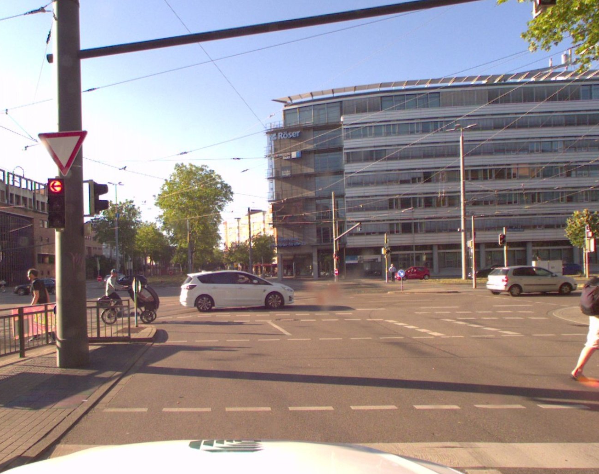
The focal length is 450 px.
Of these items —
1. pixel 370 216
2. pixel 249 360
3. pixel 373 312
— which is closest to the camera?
pixel 249 360

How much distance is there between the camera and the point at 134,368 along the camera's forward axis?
6912 millimetres

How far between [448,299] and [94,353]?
1733cm

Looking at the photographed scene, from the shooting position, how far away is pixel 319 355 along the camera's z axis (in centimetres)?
809

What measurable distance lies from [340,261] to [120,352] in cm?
6161

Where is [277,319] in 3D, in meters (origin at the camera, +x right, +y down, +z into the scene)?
(-0.78, 2.62, 14.26)

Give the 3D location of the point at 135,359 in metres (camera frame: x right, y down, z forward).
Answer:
(-2.96, 2.16, 7.51)

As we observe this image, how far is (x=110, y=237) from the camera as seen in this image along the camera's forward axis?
6634cm

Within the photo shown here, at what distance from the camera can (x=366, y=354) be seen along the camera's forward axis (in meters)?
8.32

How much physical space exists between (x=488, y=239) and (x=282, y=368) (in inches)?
2396

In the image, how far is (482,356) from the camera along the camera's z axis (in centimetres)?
840

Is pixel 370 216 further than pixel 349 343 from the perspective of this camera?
Yes

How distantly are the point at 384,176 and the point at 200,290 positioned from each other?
48.7 metres

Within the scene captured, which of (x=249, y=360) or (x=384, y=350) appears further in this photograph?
(x=384, y=350)

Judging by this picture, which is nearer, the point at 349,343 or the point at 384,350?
the point at 384,350

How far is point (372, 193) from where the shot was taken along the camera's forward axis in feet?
206

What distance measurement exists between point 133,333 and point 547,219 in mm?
64635

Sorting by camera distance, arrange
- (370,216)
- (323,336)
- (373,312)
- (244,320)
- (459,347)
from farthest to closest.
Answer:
(370,216) → (373,312) → (244,320) → (323,336) → (459,347)

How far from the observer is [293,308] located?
59.5ft

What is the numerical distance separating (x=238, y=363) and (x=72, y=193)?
3.99m

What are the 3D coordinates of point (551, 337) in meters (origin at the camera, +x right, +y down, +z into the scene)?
(5.35, 2.20, 10.77)

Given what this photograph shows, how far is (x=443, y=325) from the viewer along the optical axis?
42.5 feet

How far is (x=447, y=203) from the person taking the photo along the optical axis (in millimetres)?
63018
